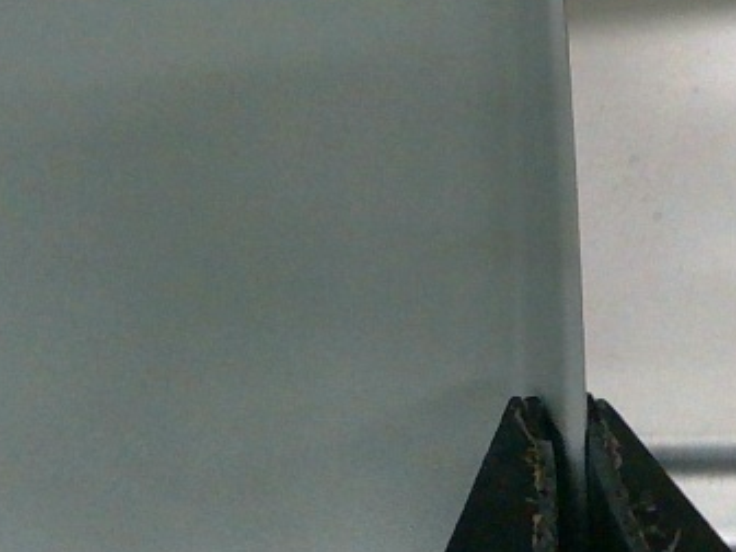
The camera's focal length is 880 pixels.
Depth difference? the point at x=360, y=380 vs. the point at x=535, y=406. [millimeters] 22
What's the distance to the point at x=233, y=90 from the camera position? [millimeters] 134
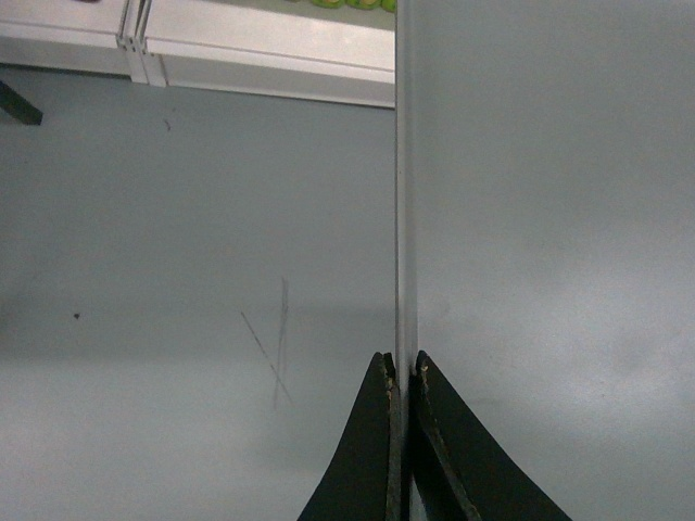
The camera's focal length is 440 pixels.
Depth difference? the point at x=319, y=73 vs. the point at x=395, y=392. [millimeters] 959
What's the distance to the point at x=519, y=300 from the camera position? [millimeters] 116
